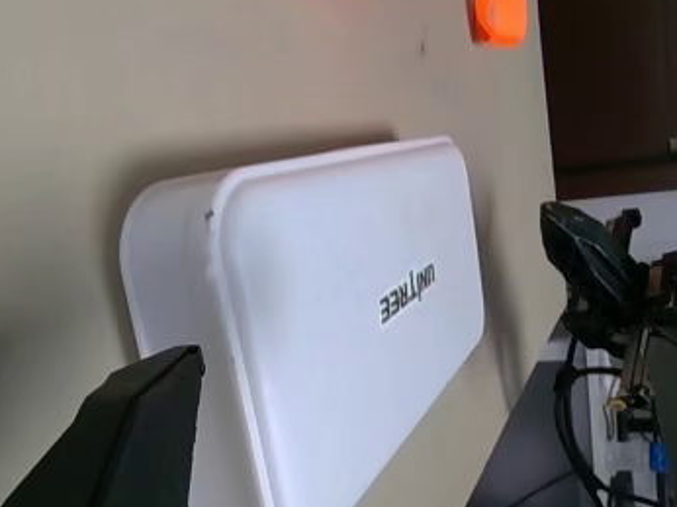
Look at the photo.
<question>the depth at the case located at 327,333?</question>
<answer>roughly 18.9 cm</answer>
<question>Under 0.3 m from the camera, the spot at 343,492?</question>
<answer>yep</answer>
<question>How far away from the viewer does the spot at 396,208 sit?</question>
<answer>roughly 24.0 cm</answer>
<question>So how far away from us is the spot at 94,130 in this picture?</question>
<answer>roughly 16.9 cm</answer>
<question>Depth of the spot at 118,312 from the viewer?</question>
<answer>roughly 17.0 cm</answer>
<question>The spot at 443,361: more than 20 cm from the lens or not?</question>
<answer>yep</answer>
